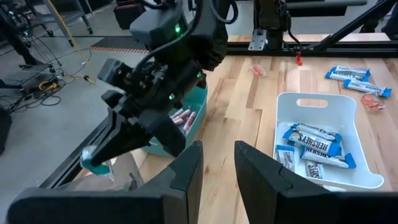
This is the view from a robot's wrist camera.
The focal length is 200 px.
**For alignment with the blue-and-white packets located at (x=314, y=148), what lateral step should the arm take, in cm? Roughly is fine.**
20 right

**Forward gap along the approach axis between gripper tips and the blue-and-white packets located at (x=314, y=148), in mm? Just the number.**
234

